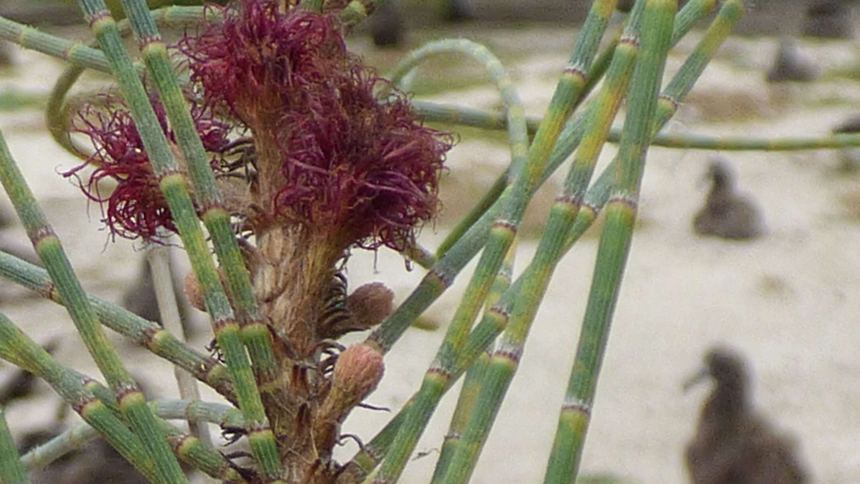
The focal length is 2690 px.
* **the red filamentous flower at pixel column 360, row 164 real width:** 10 millimetres
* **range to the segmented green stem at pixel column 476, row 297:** 160 millimetres
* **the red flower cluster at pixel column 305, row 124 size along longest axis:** 23 millimetres
